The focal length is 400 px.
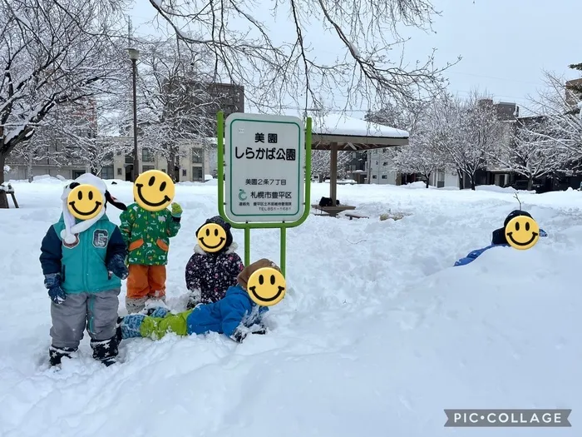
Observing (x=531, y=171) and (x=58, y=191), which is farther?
(x=531, y=171)

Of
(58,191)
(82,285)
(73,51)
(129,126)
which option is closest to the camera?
(82,285)

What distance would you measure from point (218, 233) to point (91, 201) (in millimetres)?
1274

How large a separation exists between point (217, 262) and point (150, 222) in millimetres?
819

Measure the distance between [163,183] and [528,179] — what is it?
36.3 meters

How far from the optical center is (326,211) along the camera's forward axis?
1351 cm

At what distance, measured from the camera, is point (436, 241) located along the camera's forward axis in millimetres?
6984

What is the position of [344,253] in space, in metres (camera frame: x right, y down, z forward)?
(0.89, 0.58, 6.64)

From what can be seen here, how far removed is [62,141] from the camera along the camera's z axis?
47.1 ft

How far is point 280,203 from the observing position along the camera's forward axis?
388cm

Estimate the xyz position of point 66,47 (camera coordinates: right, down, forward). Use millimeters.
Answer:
(-4506, -3431, 8016)

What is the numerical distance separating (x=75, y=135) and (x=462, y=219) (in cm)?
1171

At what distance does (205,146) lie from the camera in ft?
84.9

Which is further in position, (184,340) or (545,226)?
(545,226)

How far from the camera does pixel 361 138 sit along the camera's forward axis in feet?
38.5

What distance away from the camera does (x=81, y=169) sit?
49.1 meters

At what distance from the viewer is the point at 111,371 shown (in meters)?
2.96

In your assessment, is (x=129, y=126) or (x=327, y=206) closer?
(x=327, y=206)

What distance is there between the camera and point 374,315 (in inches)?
140

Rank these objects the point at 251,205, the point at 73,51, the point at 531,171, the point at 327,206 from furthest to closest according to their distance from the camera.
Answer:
the point at 531,171
the point at 327,206
the point at 73,51
the point at 251,205

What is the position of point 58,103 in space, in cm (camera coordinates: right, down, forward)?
(-625, -309, 1076)

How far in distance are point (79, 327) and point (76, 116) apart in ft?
43.4

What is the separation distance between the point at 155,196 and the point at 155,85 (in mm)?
19917
